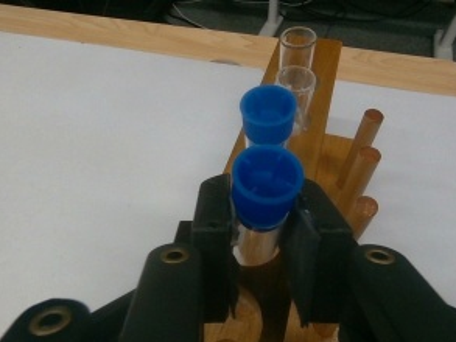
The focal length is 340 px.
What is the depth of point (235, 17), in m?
1.691
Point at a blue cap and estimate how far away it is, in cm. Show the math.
Pixel: (268, 104)
Endpoints: (268, 84), (268, 143)
Size in the image = 143 − 84 = 59 px
True size ≈ 1.5 cm
Depth = focal length × true size ÷ size in the image = 340 × 1.5 ÷ 59 = 8.6 cm
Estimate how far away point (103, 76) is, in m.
0.322
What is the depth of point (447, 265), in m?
0.193
